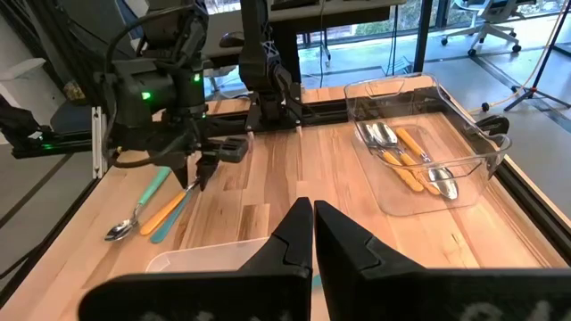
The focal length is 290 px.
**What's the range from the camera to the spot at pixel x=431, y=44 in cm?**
321.8

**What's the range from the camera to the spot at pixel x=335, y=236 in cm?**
7.4

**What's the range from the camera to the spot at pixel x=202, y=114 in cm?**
43.8

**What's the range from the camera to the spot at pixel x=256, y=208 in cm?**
47.4

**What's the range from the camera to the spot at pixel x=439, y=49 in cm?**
308.4

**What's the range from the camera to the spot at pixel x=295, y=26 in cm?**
91.0

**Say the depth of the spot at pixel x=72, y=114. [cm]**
163.1

